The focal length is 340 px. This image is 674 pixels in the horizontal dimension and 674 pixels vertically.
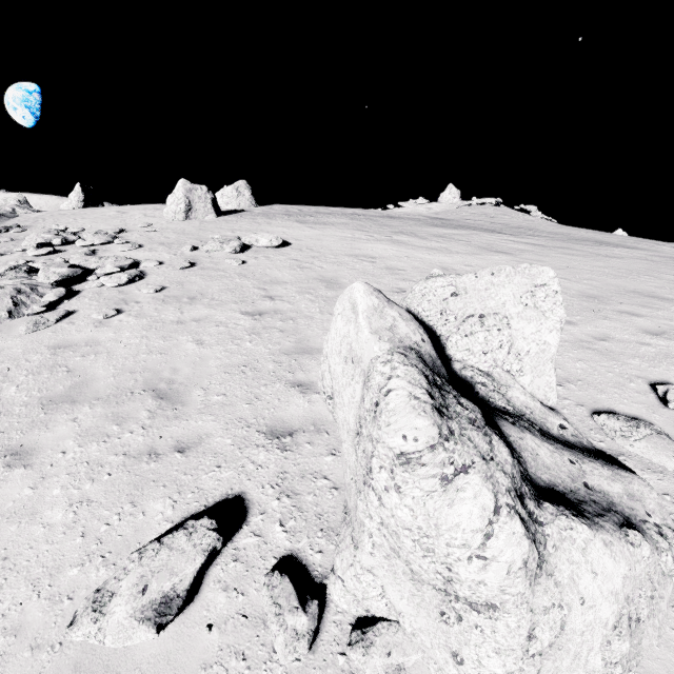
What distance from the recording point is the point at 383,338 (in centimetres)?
300

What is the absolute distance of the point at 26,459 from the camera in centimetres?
473

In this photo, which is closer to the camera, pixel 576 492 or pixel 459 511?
pixel 459 511

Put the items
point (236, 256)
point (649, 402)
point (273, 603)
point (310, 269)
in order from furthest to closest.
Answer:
1. point (236, 256)
2. point (310, 269)
3. point (649, 402)
4. point (273, 603)

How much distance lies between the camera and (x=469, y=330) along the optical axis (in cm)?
534

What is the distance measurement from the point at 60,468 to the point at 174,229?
54.1 ft

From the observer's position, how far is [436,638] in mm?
2662

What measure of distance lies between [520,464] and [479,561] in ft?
4.37

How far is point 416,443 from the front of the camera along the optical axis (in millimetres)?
2332

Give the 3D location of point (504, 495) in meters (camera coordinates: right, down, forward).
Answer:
(1.16, 1.10, 2.33)

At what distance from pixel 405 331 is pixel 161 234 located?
17.6m

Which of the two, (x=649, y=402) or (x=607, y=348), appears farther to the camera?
(x=607, y=348)

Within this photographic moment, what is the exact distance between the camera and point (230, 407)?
557cm

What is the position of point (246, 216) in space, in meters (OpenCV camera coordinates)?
(-5.94, -7.96, 22.25)

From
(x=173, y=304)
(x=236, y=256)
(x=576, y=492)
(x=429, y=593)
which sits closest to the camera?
(x=429, y=593)

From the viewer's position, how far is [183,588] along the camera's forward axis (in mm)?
3209

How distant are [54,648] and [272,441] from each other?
2.77m

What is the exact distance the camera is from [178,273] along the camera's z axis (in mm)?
11500

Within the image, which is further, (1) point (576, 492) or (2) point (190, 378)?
(2) point (190, 378)

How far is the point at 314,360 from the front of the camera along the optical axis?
6.69 m

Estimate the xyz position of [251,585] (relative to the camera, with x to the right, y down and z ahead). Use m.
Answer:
(-0.86, 2.48, 3.37)

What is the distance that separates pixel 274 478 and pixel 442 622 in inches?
96.0

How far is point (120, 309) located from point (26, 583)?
22.9 feet
